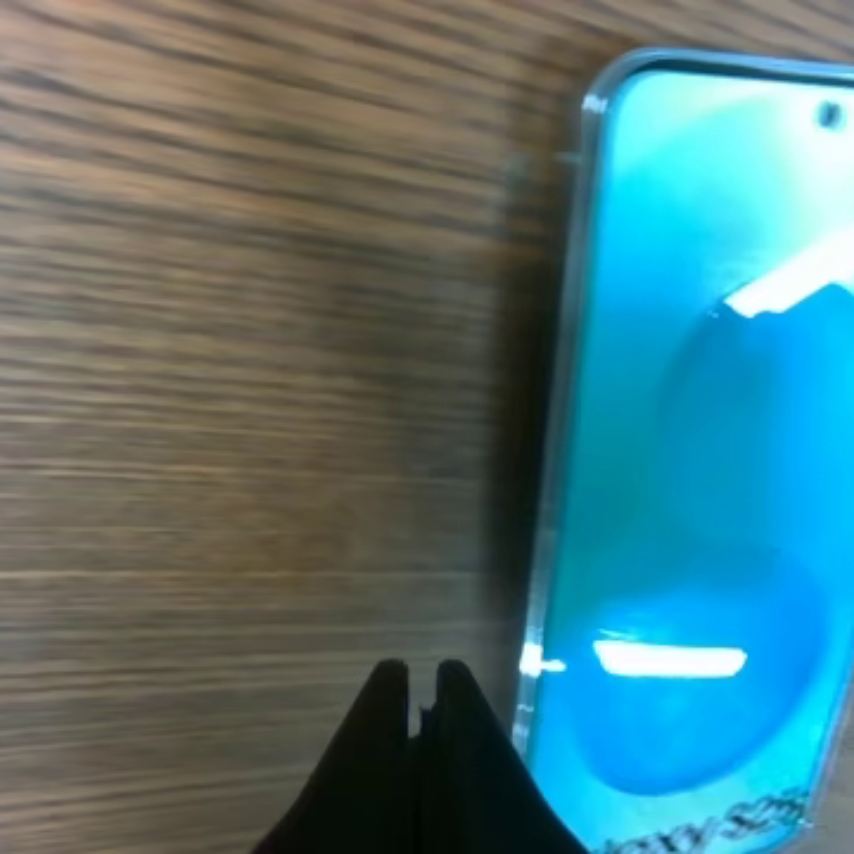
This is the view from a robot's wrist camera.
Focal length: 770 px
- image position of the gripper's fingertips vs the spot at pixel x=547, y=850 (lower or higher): higher
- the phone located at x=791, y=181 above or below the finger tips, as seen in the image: above
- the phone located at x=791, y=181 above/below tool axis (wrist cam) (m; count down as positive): -0.057
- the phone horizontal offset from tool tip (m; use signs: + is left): -0.048
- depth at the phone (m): 0.100
